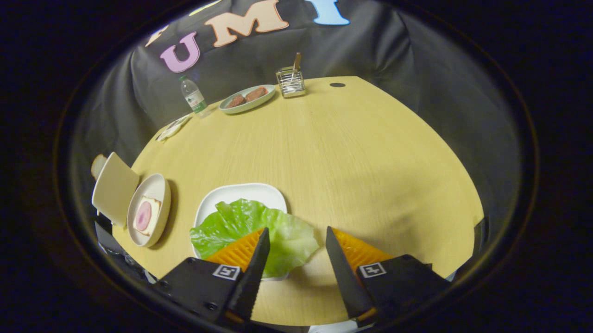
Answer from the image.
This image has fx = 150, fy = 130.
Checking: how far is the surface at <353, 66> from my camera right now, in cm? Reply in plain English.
Looking through the camera, the surface at <353, 66> is about 52.5 cm away.

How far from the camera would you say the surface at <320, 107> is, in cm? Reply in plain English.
Along the camera's viewing axis, the surface at <320, 107> is 36.5 cm out.

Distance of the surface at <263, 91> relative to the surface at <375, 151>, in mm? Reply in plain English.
The surface at <263, 91> lies at a distance from the surface at <375, 151> of about 474 mm.

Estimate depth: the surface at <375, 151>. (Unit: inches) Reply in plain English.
In this image, the depth of the surface at <375, 151> is roughly 9.3 in.

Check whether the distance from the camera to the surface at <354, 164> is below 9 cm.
No

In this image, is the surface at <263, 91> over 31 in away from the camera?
No

